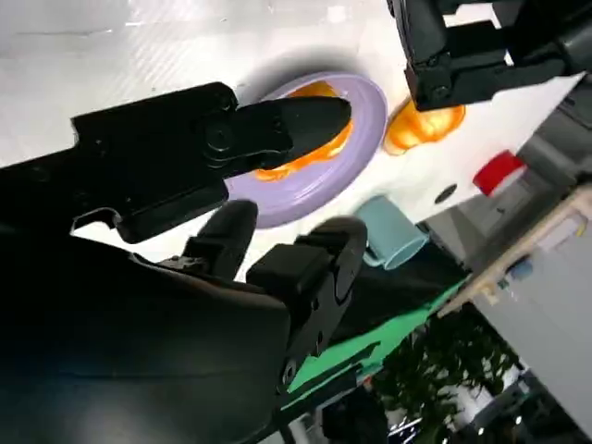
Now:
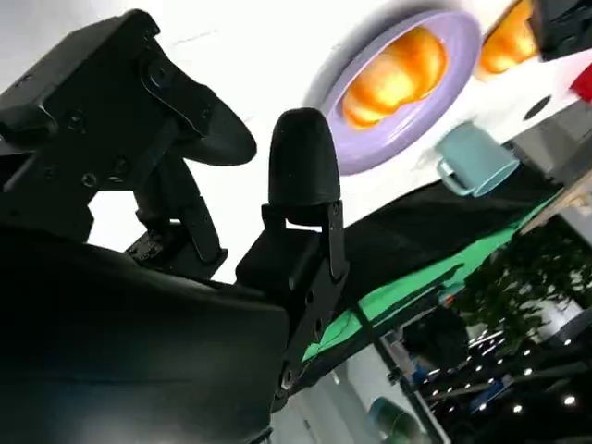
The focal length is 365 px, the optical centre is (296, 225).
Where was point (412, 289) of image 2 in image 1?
[327, 367]
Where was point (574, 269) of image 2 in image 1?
[485, 356]
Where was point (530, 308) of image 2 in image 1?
[446, 394]
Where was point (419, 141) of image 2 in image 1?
[330, 206]
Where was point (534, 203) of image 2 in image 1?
[447, 285]
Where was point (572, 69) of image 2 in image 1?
[473, 162]
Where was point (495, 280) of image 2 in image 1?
[415, 363]
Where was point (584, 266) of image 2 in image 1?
[493, 354]
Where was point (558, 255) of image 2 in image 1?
[471, 341]
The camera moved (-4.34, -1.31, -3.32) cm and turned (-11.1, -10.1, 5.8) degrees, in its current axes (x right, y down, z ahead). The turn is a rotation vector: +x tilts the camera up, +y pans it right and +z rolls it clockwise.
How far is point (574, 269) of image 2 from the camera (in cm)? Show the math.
Same point in image 1: (485, 356)
Lens distortion: small
Without the rotation = (485, 356) rotated by (11.1, 10.1, -5.8) degrees = (574, 267)
Shift in y = 267 - 269 = -2 px, too small to triangulate
Depth by eye ~ 334.8 cm
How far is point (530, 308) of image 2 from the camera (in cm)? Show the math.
Same point in image 1: (446, 394)
Lens distortion: small
Without the rotation = (446, 394) rotated by (11.1, 10.1, -5.8) degrees = (528, 307)
Shift in x = 528 - 530 = -2 px, too small to triangulate
Depth by eye ~ 352.6 cm
